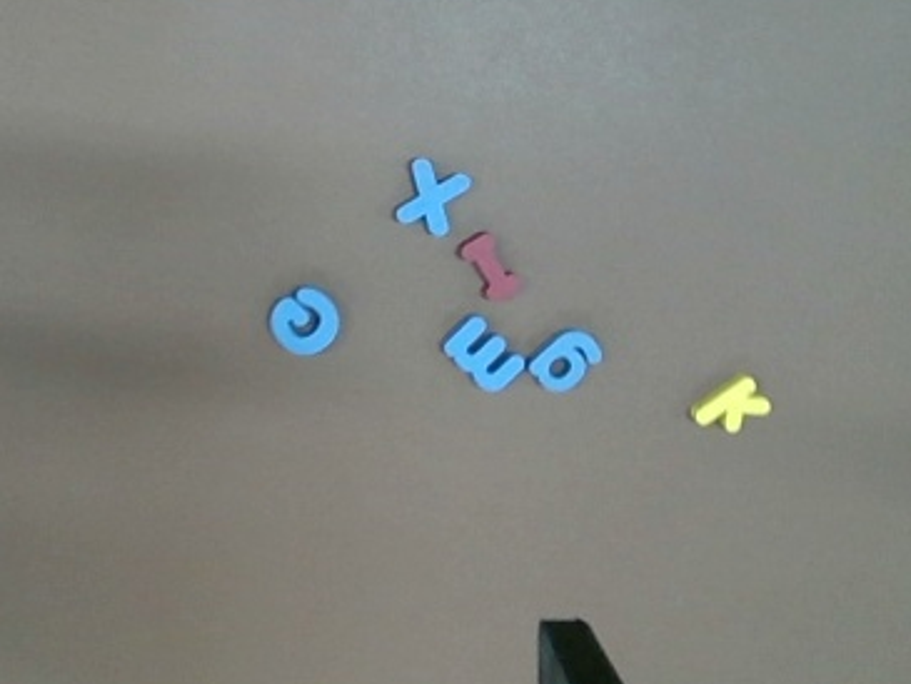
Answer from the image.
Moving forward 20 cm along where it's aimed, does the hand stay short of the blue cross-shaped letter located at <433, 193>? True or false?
true
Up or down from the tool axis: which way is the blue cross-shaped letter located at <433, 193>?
Shift up.
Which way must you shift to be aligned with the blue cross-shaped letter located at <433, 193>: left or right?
That's right.
